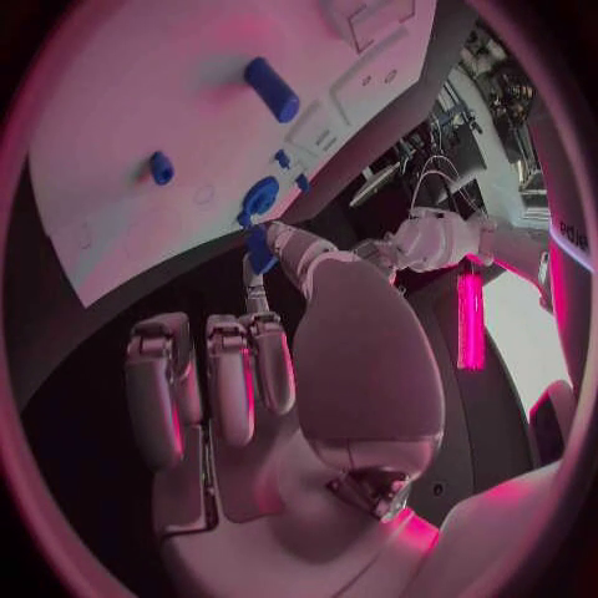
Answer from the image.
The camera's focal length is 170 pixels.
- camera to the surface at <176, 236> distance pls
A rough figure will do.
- Approximately 164 millimeters.
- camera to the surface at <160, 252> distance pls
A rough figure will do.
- Approximately 159 millimeters.
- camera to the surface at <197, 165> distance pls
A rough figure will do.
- Approximately 112 millimeters.
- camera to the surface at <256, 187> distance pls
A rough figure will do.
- Approximately 206 millimeters.
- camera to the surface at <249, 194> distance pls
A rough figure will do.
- Approximately 210 millimeters.
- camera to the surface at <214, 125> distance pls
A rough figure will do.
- Approximately 91 millimeters.
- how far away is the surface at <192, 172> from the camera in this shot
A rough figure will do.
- Roughly 114 millimeters from the viewpoint.
